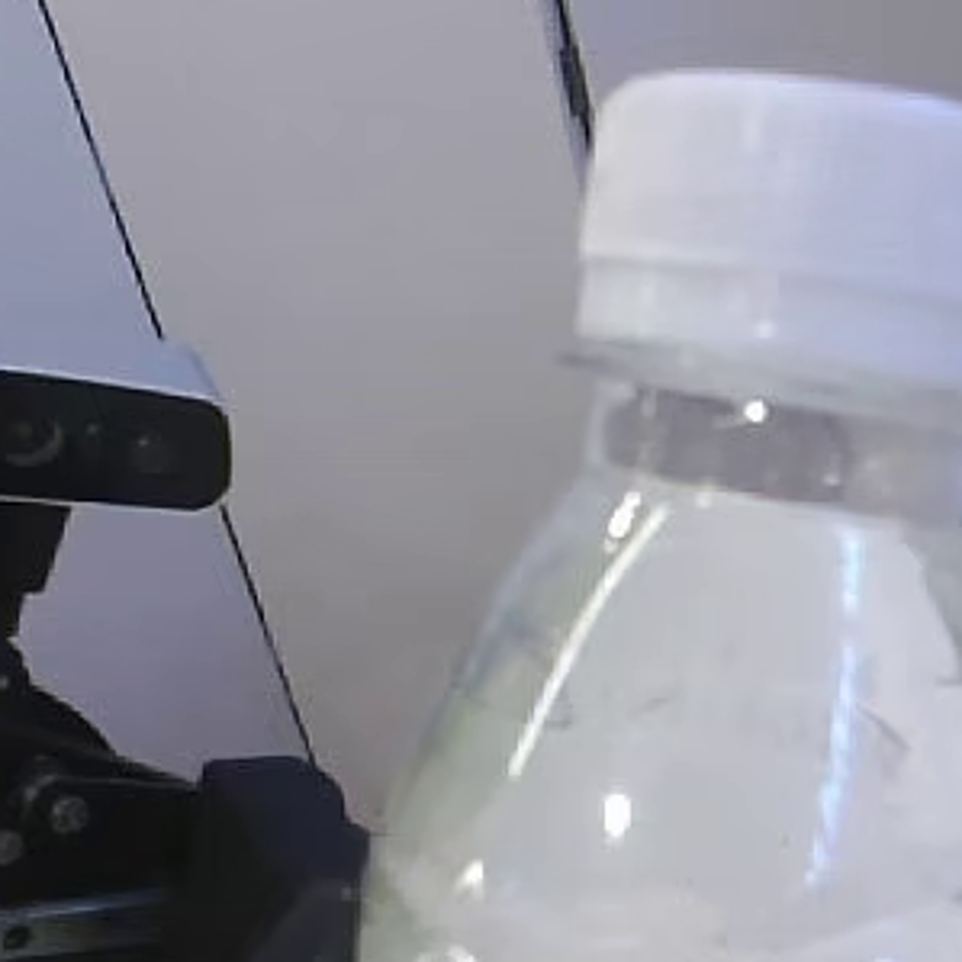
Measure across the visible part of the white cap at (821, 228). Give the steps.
Physical size: about 1.7 cm
Endpoints: (801, 375), (842, 85)
Apparent size = sqrt((842 - 801)^2 + (375 - 85)^2) = 293 px
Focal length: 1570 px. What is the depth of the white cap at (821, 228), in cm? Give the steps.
Distance from the camera = focal length * physical size / apparent size = 1570 * 1.7 / 293 = 9.1 cm
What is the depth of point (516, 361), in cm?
127.7
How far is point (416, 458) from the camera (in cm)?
132.8
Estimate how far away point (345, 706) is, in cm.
143.5
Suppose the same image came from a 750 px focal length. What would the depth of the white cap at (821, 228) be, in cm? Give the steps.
Distance from the camera = focal length * physical size / apparent size = 750 * 1.7 / 293 = 4.4 cm
